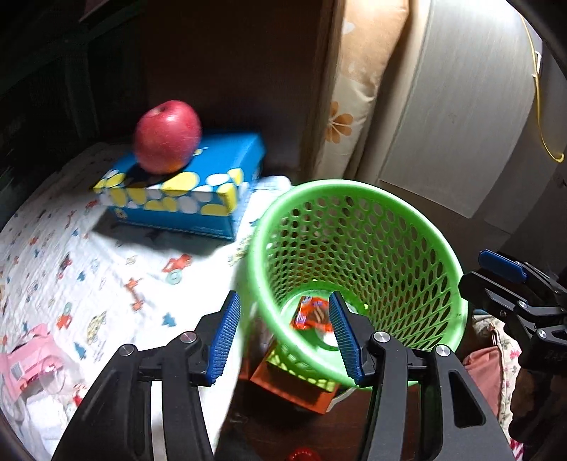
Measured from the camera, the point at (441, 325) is 7.7 inches away.
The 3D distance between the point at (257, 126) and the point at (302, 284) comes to 11.9 inches.
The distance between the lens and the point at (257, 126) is 11.8 inches.
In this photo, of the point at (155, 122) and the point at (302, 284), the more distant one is the point at (302, 284).
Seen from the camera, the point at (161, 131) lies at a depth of 7.1 inches.
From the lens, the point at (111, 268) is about 9.3 inches away.
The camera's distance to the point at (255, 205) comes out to 12.6 inches.
